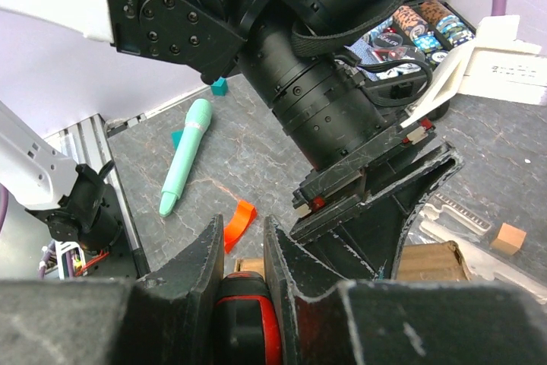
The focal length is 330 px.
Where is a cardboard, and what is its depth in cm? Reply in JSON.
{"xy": [432, 261], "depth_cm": 23.7}
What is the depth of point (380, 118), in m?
0.210
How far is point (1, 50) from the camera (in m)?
0.550
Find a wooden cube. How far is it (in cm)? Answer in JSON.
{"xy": [507, 243], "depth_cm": 38.9}
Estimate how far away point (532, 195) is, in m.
0.438
